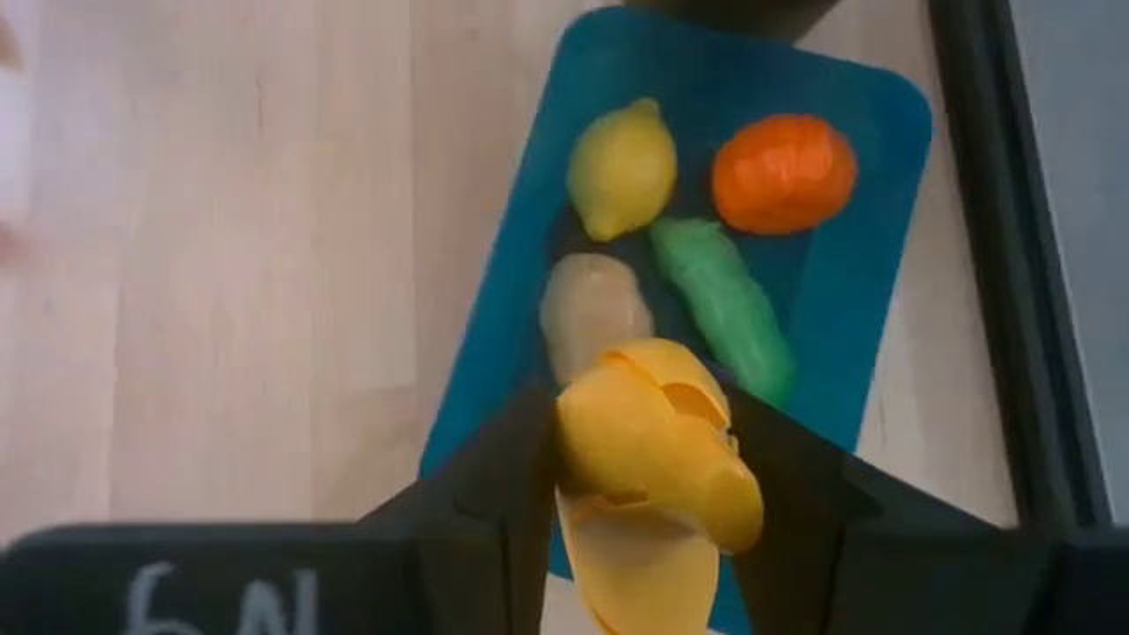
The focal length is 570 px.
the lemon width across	44 millimeters
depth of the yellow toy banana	77 millimeters
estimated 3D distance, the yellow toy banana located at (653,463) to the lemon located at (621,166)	158 millimeters
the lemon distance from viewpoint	216 millimeters
